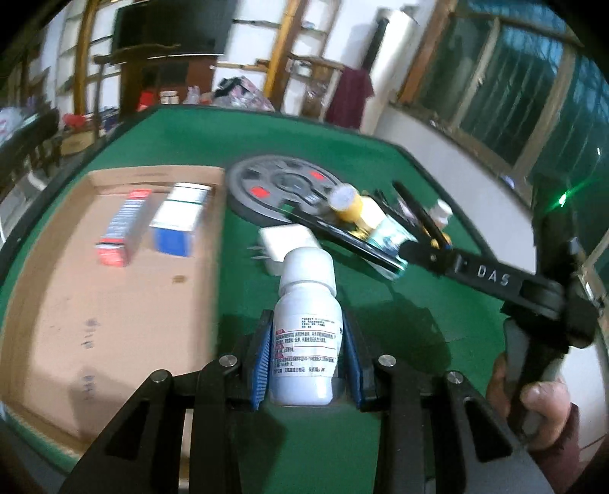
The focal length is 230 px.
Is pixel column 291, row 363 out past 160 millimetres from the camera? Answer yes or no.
no
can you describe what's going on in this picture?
a black gripper is holding a white bottle over a green table. on the table there's an open cardboard box with two small boxes inside, plus a round dark object and a cluster of small items. a hand holds another black device on the right, and there are chairs and a window in the background.
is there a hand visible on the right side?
yes, there is
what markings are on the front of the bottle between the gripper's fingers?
it has a label with lines of small printed text, some of it in red.
